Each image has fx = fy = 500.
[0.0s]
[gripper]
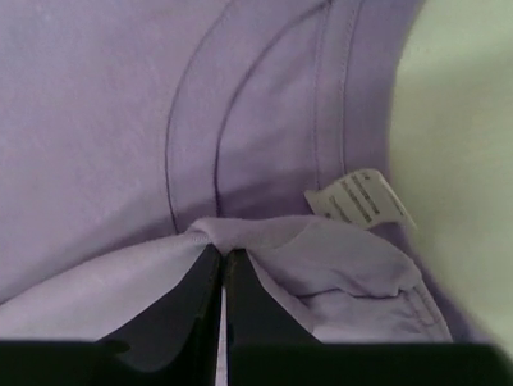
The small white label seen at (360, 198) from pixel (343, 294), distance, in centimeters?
roughly 3.9 cm
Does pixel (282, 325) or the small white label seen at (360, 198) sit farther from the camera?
The small white label seen at (360, 198) is the more distant one.
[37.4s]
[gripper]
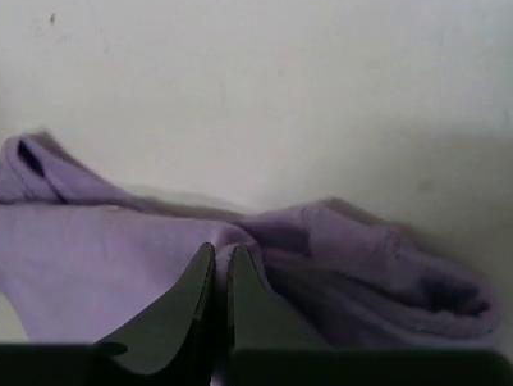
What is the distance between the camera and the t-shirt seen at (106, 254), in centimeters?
20.3 cm from the camera.
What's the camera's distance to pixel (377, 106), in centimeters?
Pixel (377, 106) sits about 11.6 cm away.
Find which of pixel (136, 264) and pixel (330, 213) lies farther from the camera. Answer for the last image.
Probably pixel (136, 264).
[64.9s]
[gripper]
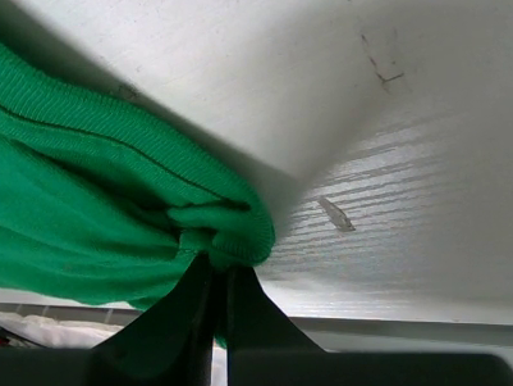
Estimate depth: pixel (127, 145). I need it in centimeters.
10.3 cm from the camera.
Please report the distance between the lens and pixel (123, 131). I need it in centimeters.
The depth is 9.9 cm.
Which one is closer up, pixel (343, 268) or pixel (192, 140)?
Pixel (192, 140) is nearer the lens.
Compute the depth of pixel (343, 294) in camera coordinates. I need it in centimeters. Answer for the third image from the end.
The camera is 19.7 cm from pixel (343, 294).
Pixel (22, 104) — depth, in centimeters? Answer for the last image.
Roughly 9.8 cm from the viewpoint.
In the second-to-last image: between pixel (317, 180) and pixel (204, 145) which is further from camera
pixel (204, 145)
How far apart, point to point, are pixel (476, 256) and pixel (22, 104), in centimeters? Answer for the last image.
Best guess: 9.9 cm.
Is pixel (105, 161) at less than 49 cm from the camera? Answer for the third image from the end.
yes
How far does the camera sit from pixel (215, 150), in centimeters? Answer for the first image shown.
Estimated at 19.6 cm.
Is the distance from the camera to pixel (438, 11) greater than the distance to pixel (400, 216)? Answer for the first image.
no
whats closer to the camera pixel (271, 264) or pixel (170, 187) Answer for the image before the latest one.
Looks like pixel (271, 264).
